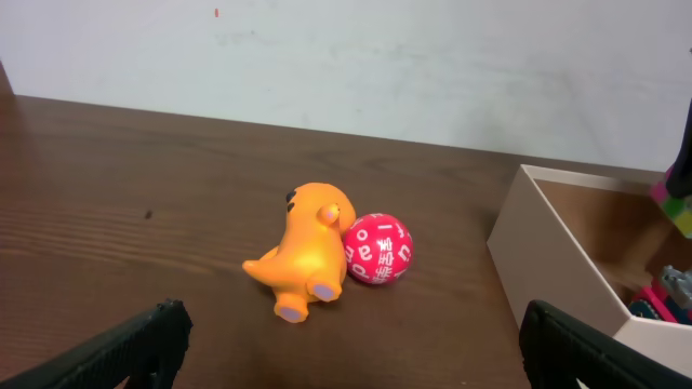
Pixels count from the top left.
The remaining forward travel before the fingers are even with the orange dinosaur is 13.4cm.
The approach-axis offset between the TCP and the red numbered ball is 17.4cm.
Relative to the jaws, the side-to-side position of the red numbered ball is 2.5cm to the right.
